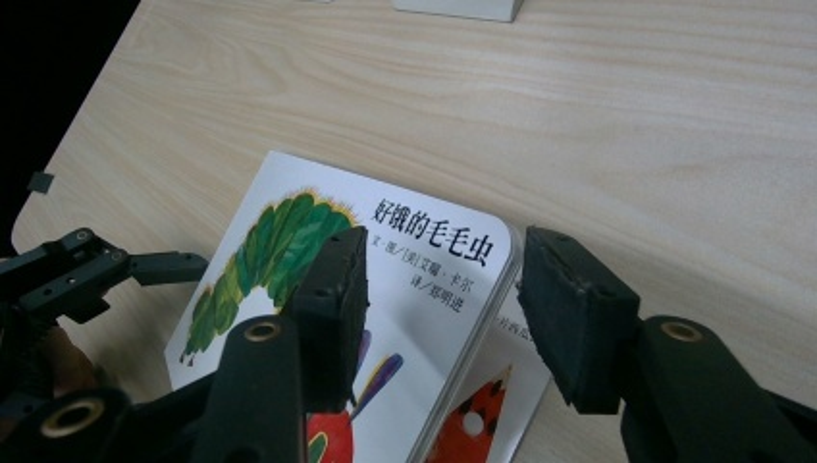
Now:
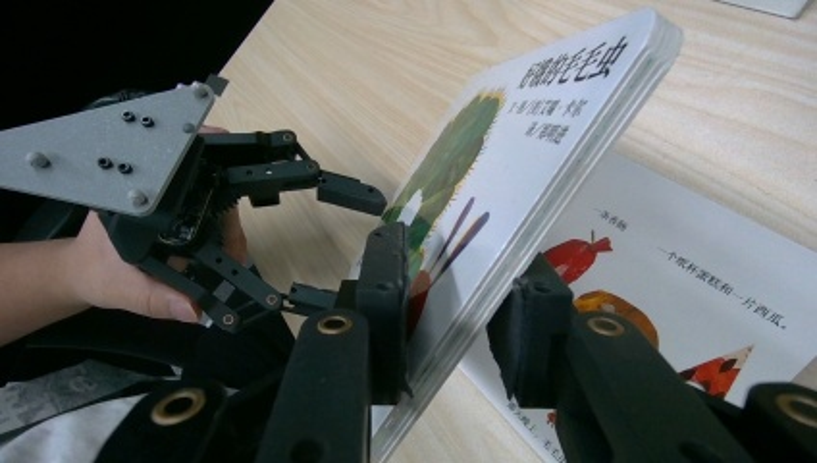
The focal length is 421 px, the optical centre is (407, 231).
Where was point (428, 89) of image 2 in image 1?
[233, 146]
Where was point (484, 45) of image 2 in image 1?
[276, 93]
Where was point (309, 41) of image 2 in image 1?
[126, 120]
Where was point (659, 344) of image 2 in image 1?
hidden
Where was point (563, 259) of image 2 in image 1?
hidden
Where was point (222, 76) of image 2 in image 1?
[48, 172]
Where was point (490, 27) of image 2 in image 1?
[279, 75]
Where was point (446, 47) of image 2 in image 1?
[244, 101]
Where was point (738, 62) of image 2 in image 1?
[478, 67]
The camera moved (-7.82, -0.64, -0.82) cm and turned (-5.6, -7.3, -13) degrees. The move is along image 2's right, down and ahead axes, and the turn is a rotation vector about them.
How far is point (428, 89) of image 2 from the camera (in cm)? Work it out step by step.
In image 1: (233, 146)
Lens distortion: small
With the camera's turn undone = (233, 146) rotated by (5.6, 7.3, 13) degrees = (316, 76)
Parallax in x = 316 − 428 = -112 px
Pixels from centre = 316 − 407 = -91 px
Depth = (focal length × move right − pixels from centre × move ahead) / parallax = (421 × (-7.82) − (-91) × (-0.82)) / (-112) = (-3292.22 − 74.62) / (-112) = -3366.84 / (-112) = 30.1 cm
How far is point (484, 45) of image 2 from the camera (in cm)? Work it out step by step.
In image 1: (276, 93)
Lens distortion: small
With the camera's turn undone = (276, 93) rotated by (5.6, 7.3, 13) degrees = (368, 30)
Parallax in x = 368 − 484 = -116 px
Pixels from centre = 368 − 407 = -39 px
Depth = (focal length × move right − pixels from centre × move ahead) / parallax = (421 × (-7.82) − (-39) × (-0.82)) / (-116) = (-3292.22 − 31.98) / (-116) = -3324.2 / (-116) = 28.7 cm
